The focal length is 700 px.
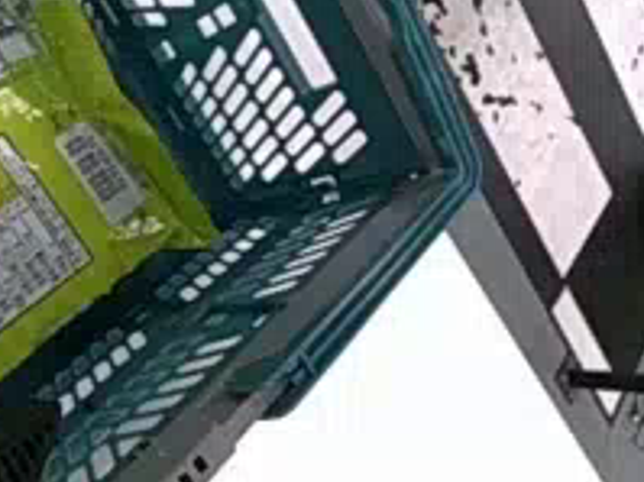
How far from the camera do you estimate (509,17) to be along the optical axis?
6.135ft

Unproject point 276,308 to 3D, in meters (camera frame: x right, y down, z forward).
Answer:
(-0.015, 0.023, 0.238)

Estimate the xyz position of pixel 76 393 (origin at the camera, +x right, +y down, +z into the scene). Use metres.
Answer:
(-0.095, 0.059, 0.276)

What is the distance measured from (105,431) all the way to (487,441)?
33.4 cm

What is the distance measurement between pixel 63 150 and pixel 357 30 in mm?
119

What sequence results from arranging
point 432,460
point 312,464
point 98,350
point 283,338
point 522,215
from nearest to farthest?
point 283,338 → point 98,350 → point 312,464 → point 432,460 → point 522,215

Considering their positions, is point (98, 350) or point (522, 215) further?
point (522, 215)

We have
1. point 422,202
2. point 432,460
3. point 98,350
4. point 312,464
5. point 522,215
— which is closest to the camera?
point 422,202

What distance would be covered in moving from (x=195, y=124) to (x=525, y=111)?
1.673 meters

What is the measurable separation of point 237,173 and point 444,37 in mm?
1449

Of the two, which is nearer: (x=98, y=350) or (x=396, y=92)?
(x=396, y=92)

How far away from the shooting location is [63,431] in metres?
0.250

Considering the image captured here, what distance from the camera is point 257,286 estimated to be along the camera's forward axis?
26.7cm

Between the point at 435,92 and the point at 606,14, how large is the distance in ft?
7.440

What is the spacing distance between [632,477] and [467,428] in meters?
1.867

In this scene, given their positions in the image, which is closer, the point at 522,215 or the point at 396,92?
the point at 396,92

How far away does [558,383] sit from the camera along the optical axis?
1.871m

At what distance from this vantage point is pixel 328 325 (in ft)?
0.692

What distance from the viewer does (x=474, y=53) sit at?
1.752 meters

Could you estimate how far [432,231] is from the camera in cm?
24.1

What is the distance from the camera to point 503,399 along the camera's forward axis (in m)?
0.513

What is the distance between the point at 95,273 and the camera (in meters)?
0.274

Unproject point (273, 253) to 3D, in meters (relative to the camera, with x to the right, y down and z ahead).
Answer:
(-0.020, 0.005, 0.293)
